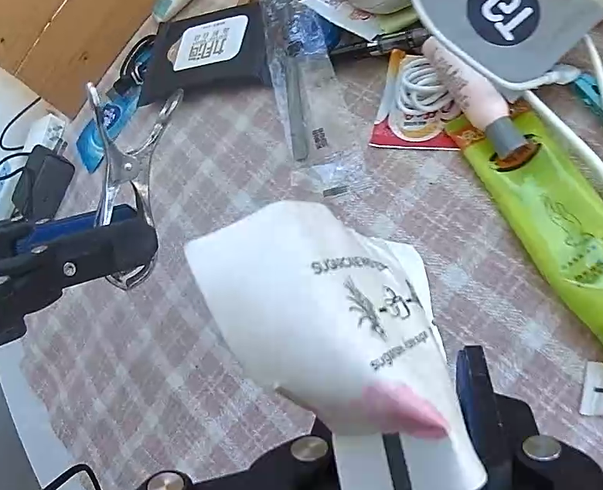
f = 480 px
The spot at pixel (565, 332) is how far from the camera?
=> approximately 18.4 centimeters
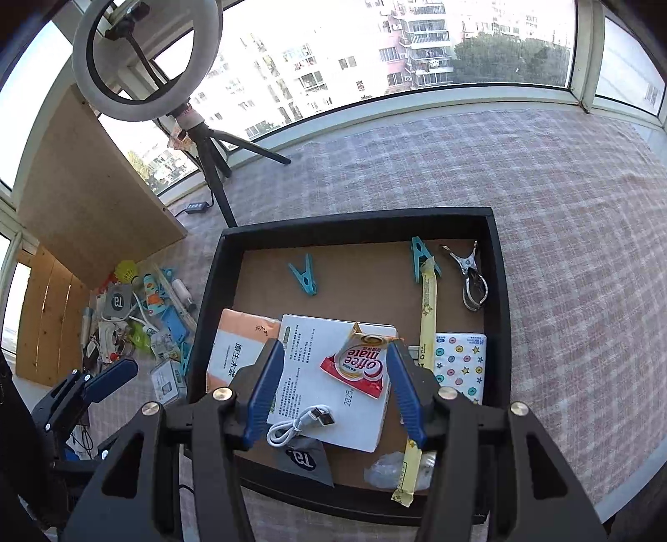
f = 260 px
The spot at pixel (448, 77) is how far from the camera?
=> approximately 34.3 centimeters
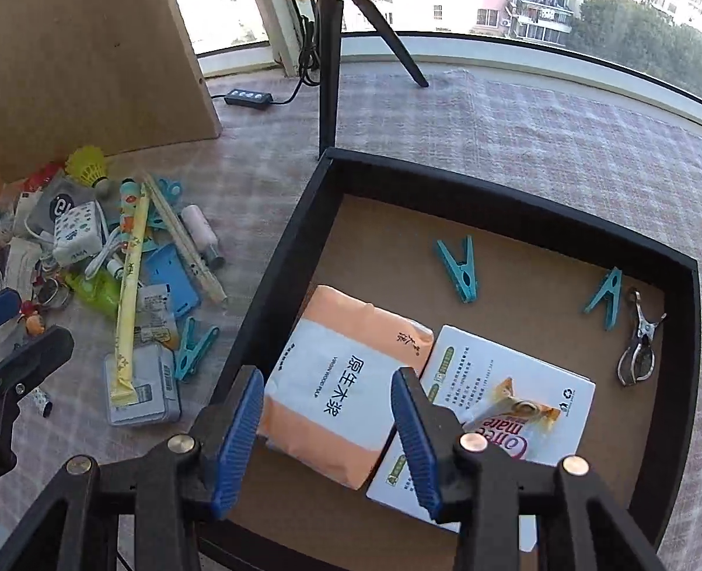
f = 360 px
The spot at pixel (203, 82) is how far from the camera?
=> approximately 32.0 centimeters
